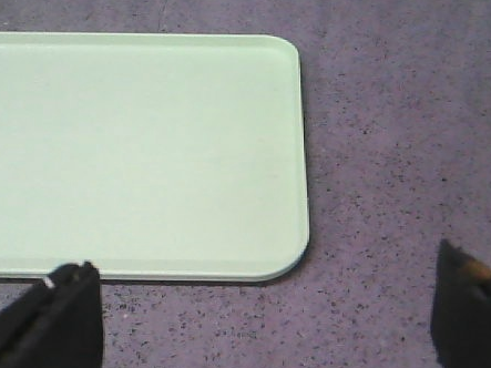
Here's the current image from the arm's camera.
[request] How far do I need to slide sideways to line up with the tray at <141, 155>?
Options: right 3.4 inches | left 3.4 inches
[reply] left 3.4 inches
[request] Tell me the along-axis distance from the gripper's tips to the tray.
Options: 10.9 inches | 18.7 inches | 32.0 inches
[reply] 10.9 inches
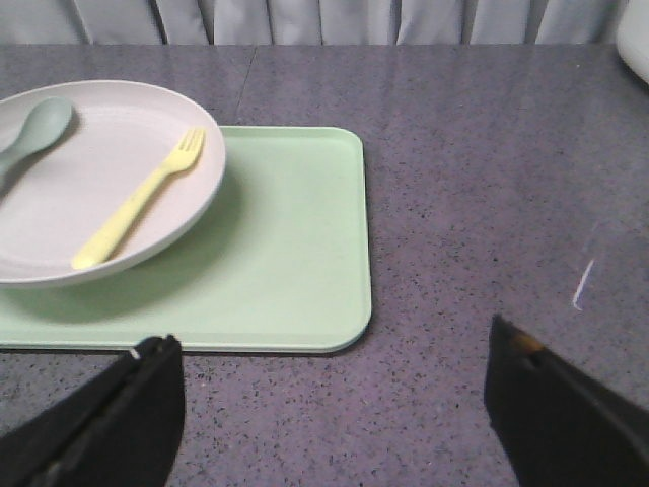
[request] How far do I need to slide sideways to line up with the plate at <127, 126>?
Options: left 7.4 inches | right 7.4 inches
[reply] left 7.4 inches
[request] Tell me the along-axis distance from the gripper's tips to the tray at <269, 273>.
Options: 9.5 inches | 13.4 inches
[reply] 9.5 inches
